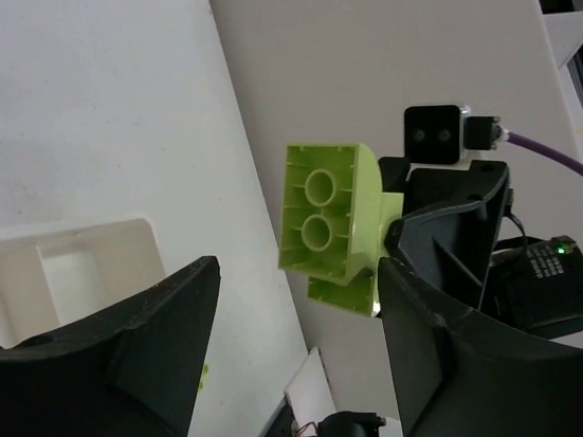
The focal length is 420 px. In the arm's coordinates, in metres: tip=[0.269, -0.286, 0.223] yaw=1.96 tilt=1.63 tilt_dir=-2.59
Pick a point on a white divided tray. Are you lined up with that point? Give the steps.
White divided tray: pixel (22, 287)
Spot straight below the gripper: (303, 264)
Error right in the picture ≈ 0.014 m (measured in the arm's xy plane; from this camera angle, the point appears left of the landing spot)
Error up in the picture ≈ 0.063 m (measured in the arm's xy plane; from this camera angle, the point appears below the landing spot)
Picture right, in the arm's axes = (cos(yaw), sin(yaw)) = (cos(1.96), sin(1.96)) = (-0.379, 0.925)
Picture up, in the arm's axes = (-sin(yaw), cos(yaw)) = (-0.925, -0.379)
Move = error right · picture right + error up · picture up = 0.014 · (-0.379, 0.925) + 0.063 · (-0.925, -0.379) = (-0.064, -0.011) m
New position = tip + move = (0.269, -0.286) + (-0.064, -0.011) = (0.205, -0.297) m
Distance to move = √((-0.064)² + (-0.011)²) = 0.065 m
Lined up (within 0.02 m)? 0.065 ≥ 0.02, so no
